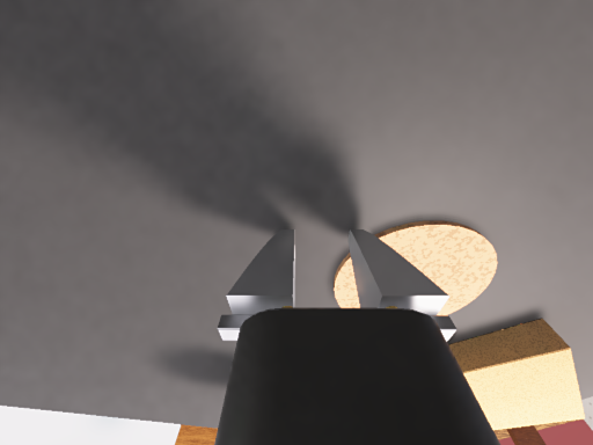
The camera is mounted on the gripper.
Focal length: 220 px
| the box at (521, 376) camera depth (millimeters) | 184 |
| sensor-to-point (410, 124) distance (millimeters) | 93 |
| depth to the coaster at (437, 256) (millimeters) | 132 |
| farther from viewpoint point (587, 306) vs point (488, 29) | point (587, 306) |
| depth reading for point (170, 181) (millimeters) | 111 |
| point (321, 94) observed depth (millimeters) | 87 |
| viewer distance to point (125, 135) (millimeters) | 98 |
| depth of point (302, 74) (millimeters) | 84 |
